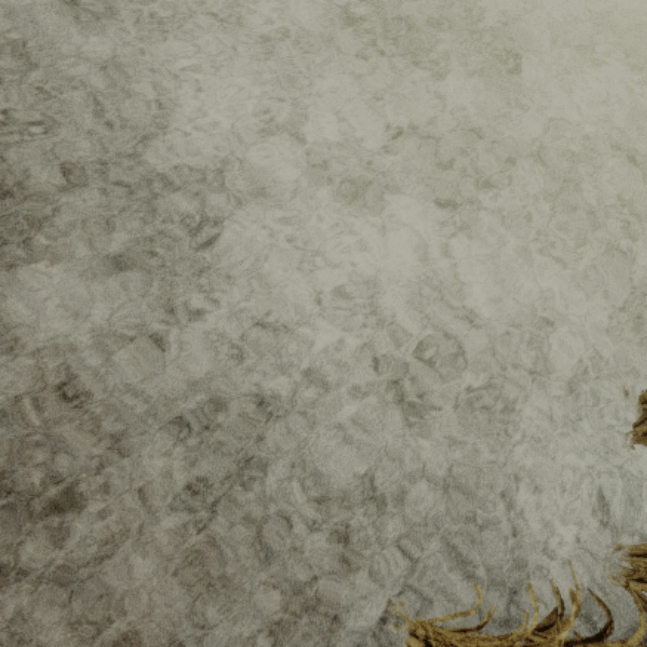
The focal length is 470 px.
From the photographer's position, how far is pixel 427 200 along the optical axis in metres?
5.22

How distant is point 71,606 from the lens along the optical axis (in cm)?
334

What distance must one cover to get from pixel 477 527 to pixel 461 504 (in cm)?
23

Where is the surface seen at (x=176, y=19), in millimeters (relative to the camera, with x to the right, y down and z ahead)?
(-1630, -3397, 5077)

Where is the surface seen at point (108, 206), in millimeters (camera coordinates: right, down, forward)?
(-1874, -1047, 4216)

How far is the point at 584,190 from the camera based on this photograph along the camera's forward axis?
601 centimetres

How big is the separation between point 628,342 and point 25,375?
5.93 meters

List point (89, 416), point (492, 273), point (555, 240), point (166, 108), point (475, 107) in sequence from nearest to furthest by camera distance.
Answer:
point (89, 416) → point (166, 108) → point (492, 273) → point (555, 240) → point (475, 107)

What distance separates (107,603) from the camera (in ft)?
11.1

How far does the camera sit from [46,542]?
340 cm

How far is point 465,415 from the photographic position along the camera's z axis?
4480mm

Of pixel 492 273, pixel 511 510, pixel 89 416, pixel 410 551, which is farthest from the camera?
pixel 492 273

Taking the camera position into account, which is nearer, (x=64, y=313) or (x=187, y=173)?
(x=64, y=313)

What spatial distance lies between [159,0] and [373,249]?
371 cm

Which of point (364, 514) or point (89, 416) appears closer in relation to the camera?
point (89, 416)

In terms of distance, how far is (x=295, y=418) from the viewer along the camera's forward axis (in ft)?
13.4

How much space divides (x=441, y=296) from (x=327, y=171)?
182 cm

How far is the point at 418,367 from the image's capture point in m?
4.52

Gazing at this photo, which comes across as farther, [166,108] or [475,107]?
[475,107]

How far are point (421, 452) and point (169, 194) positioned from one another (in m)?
3.27

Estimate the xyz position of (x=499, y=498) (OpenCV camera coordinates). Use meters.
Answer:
(1.58, 1.53, 4.30)

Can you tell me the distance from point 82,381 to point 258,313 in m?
1.43

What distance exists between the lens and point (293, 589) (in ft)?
12.1
